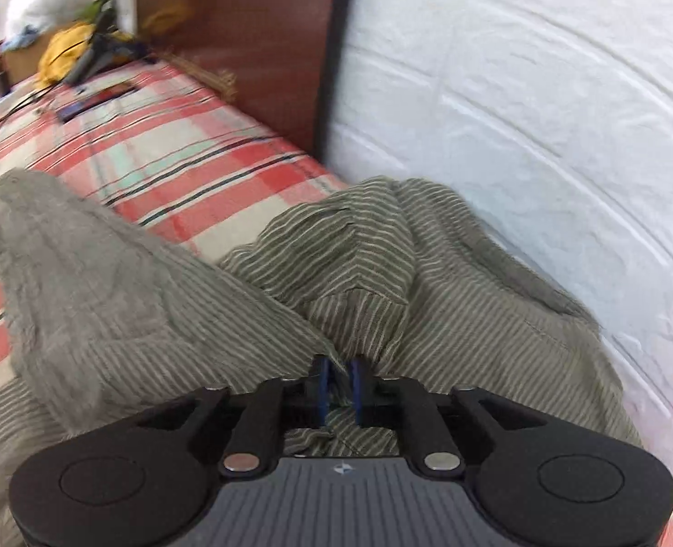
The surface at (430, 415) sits 7.2 centimetres from the camera.
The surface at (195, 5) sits 36.6 centimetres from the camera.
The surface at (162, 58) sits 54.0 centimetres from the camera.
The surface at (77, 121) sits 36.3 centimetres from the camera.
